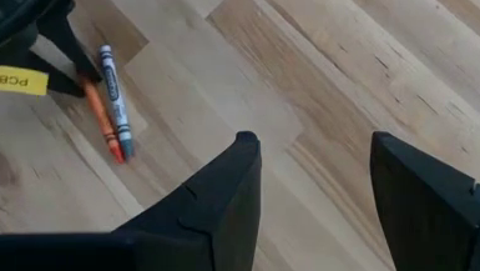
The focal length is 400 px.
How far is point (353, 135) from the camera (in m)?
0.294
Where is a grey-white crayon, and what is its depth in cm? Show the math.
Position in the image: (107, 61)
Endpoints: (103, 46), (129, 156)
Size in the image = √((129 − 103)² + (156 − 46)²) = 113 px
Physical size ≈ 8.9 cm
Depth = focal length × physical size / size in the image = 400 × 8.9 / 113 = 31.5 cm
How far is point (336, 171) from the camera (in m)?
0.290
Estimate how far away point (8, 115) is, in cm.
32.4
